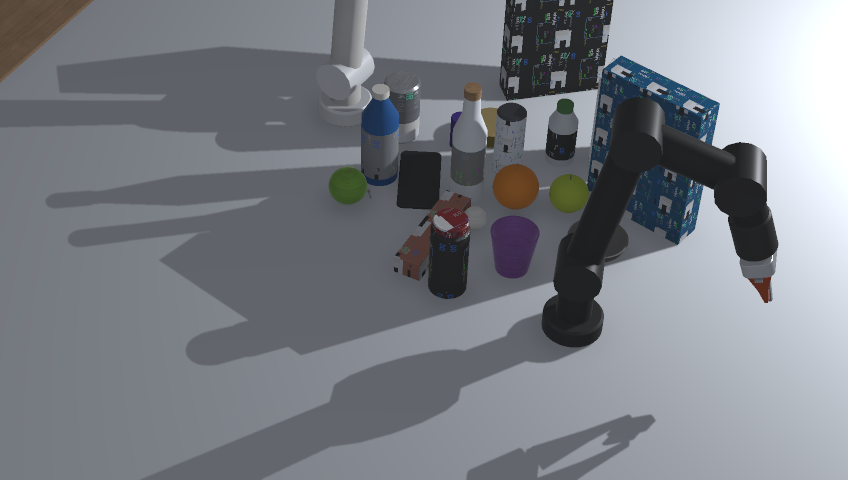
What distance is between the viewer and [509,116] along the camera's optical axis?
2735 mm

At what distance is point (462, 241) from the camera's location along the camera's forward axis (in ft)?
8.198

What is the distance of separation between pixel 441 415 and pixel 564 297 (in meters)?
0.268

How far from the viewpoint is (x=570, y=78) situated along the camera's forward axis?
9.812ft

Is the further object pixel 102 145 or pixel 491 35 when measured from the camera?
pixel 491 35

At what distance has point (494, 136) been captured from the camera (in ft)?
9.378

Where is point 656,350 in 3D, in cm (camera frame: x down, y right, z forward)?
(17.7, 37.3, 251.3)

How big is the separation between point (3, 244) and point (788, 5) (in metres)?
1.670

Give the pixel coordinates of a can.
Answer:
(509,135)

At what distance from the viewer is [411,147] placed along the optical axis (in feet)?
9.436

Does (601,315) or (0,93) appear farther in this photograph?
(0,93)

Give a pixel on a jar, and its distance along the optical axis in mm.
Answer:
[449,253], 2508 mm

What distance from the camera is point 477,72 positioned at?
305.5 centimetres

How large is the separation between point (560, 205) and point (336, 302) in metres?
0.441

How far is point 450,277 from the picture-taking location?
254.4 cm

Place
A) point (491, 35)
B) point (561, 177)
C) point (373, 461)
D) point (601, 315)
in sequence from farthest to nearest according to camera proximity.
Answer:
point (491, 35) > point (561, 177) > point (601, 315) > point (373, 461)

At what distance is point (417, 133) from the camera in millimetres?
2888

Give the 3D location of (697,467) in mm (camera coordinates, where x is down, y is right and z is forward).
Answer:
(339, 408, 2337)

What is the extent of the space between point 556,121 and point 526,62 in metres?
0.195
